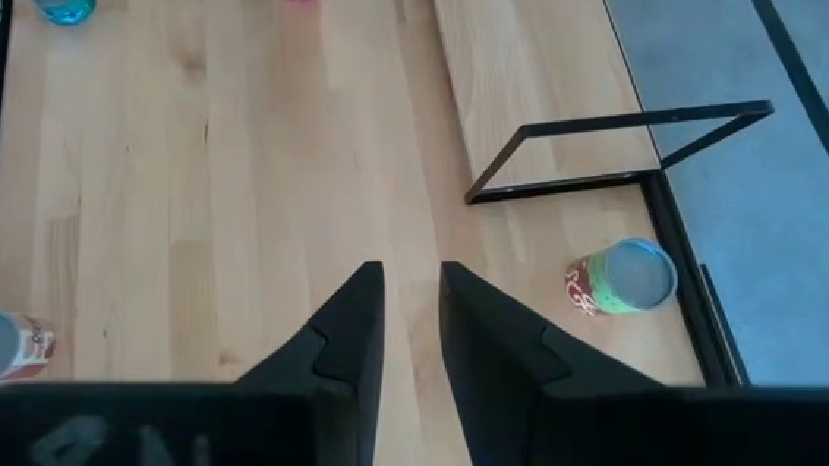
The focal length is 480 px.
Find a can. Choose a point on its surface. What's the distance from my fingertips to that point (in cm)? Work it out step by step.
Where the fingertips would meet: at (405, 279), depth ≈ 10.9 cm
Can: at (621, 280), depth ≈ 42.2 cm
Forward = object depth − fingertip depth = 42.2 − 10.9 = 31.3 cm
Right of the fingertips ≈ 22.4 cm
Down from the fingertips ≈ 5.5 cm
Total distance = √(forward² + right² + down²) = √(31.3² + 22.4² + 5.5²) = 38.9 cm
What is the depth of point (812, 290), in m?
1.376
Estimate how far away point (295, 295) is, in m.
0.489
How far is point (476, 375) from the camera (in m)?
0.077
